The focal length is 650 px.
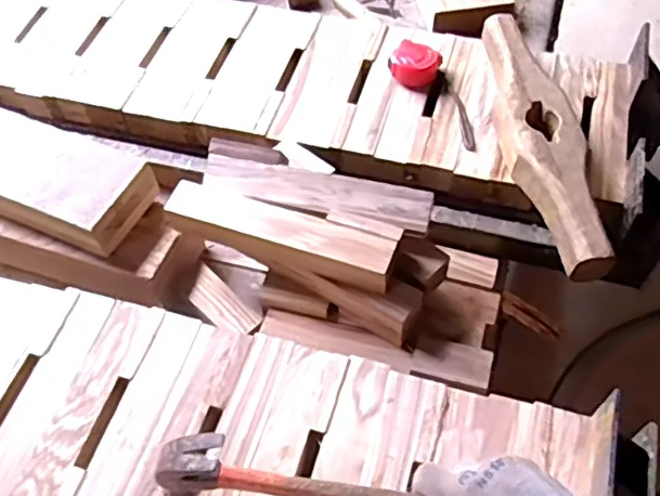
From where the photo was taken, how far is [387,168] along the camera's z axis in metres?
0.80

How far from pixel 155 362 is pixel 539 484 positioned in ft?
1.23

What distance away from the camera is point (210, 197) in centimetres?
70.3

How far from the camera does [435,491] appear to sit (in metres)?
0.47

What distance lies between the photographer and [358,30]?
0.93 meters

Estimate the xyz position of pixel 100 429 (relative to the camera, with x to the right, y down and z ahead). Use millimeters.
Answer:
(-217, 171, 609)

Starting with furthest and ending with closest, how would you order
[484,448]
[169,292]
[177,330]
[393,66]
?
[393,66] > [169,292] > [177,330] > [484,448]

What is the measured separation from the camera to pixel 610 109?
827 millimetres

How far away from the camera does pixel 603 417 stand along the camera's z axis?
1.886ft

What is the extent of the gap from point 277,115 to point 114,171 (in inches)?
8.62

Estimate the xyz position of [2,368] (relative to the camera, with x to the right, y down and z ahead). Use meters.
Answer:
(-0.327, 0.121, 0.649)

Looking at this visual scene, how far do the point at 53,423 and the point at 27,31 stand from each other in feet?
1.94

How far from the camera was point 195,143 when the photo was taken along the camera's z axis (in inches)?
33.66

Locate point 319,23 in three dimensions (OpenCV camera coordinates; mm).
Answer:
(-15, -321, 941)

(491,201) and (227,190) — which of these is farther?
(491,201)

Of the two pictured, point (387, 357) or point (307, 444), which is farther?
point (387, 357)

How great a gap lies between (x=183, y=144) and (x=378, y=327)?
36.9cm

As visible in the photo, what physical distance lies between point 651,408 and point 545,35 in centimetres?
92.4

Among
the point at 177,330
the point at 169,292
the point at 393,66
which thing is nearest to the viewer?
the point at 177,330

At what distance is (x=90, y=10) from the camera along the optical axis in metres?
0.96

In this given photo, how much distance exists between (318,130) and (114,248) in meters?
0.28

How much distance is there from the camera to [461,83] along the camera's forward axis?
2.840ft

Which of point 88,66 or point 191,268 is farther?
point 88,66
